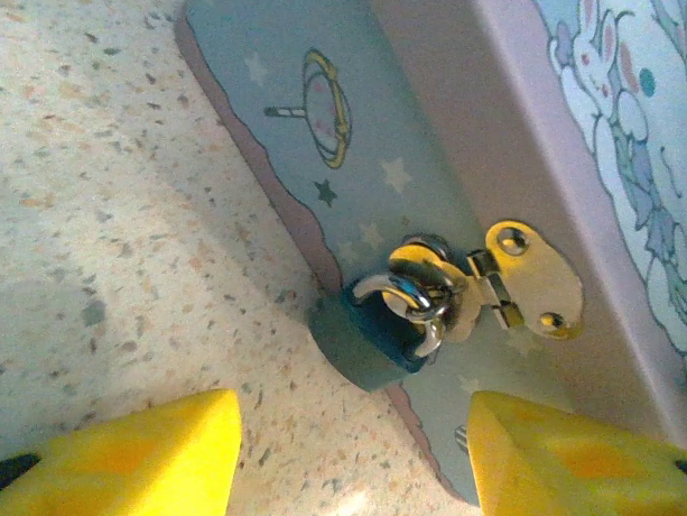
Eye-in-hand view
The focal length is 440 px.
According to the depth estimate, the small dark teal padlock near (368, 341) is 9.9 cm from the camera.
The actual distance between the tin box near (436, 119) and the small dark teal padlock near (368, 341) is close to 5.1 cm.
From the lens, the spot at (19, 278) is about 8.3 cm away.
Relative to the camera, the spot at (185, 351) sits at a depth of 9.9 cm.
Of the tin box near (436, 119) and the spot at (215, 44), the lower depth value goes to the tin box near (436, 119).
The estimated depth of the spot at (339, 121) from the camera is 8.6 cm.
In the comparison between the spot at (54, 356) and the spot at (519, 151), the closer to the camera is the spot at (519, 151).
